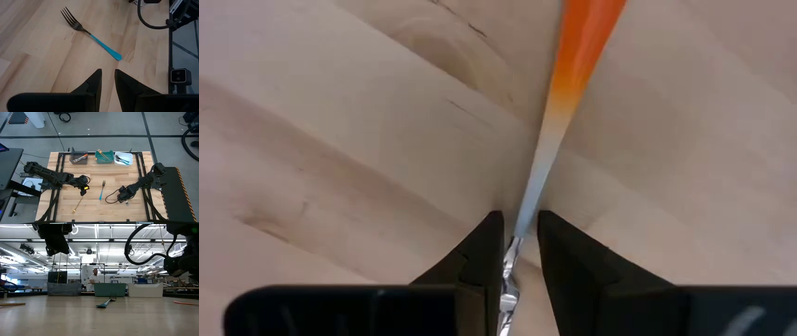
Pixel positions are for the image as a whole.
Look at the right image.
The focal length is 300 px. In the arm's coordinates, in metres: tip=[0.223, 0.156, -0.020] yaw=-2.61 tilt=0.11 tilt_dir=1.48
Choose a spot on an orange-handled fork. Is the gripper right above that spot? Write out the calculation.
Orange-handled fork: pixel (559, 111)
Where the gripper would land: (525, 220)
Offset right in the picture: about 0.008 m
Offset up in the picture: about 0.043 m
Picture right, in the arm's axes = (cos(yaw), sin(yaw)) = (cos(-2.61), sin(-2.61)) = (-0.862, -0.507)
Picture up, in the arm's axes = (-sin(yaw), cos(yaw)) = (0.507, -0.862)
Move = offset right * picture right + offset up * picture up = 0.008 * (-0.862, -0.507) + 0.043 * (0.507, -0.862) = (0.015, -0.041) m
Goal = tip + move = (0.223, 0.156) + (0.015, -0.041) = (0.238, 0.115) m
Distance to move = sqrt(0.015^2 + (-0.041)^2) = 0.044 m
Lined up (within 0.02 m)? 0.044 >= 0.02, so no
